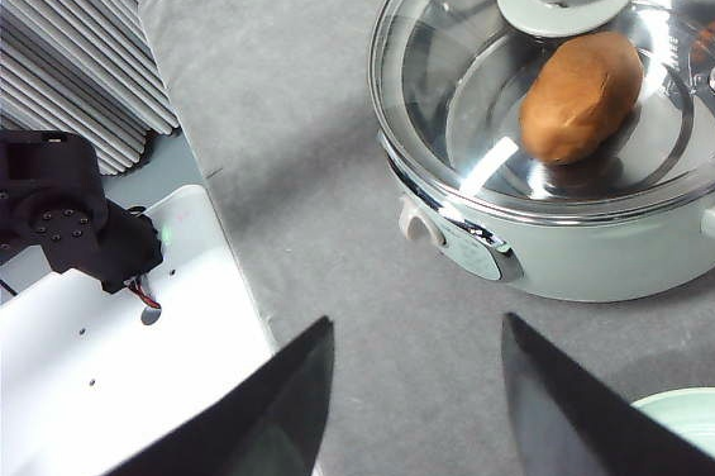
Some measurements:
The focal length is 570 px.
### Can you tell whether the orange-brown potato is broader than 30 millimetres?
yes

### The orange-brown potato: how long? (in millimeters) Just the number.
91

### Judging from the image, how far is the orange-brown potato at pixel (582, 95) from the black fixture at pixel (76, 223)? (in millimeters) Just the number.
360

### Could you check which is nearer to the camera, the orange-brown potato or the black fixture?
orange-brown potato

